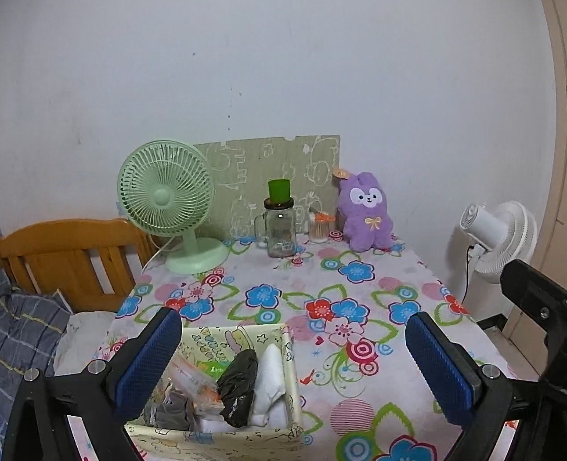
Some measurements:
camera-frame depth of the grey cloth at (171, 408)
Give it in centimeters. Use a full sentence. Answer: The distance between the lens and the grey cloth at (171, 408) is 23.6 centimeters.
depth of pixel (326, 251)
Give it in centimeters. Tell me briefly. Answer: The distance between the lens and pixel (326, 251) is 69.6 centimeters.
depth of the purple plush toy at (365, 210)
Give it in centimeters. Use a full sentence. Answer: The distance between the lens and the purple plush toy at (365, 210) is 67.8 centimeters.
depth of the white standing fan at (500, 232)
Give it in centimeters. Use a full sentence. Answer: The distance between the lens and the white standing fan at (500, 232) is 65.5 centimeters.
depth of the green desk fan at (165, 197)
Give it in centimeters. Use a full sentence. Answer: The distance between the lens and the green desk fan at (165, 197) is 50.5 centimeters.
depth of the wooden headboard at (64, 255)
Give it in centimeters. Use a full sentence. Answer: The distance between the lens and the wooden headboard at (64, 255) is 74.2 centimeters.
